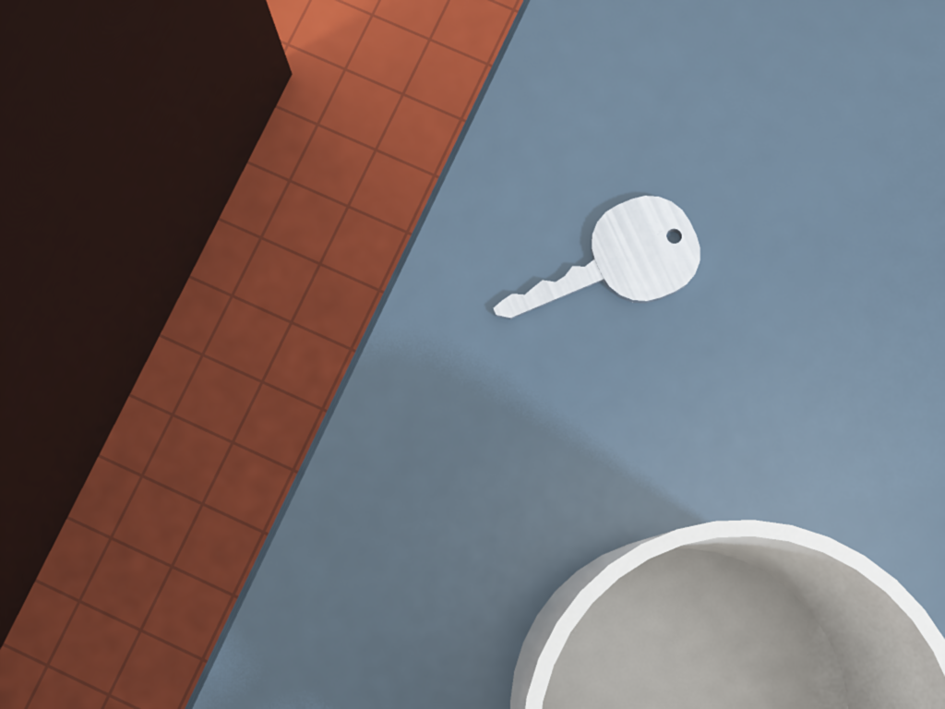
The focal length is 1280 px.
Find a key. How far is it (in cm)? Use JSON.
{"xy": [625, 258], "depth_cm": 32.5}
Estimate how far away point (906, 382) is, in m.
0.322
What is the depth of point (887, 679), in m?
0.271
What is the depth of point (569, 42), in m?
0.339
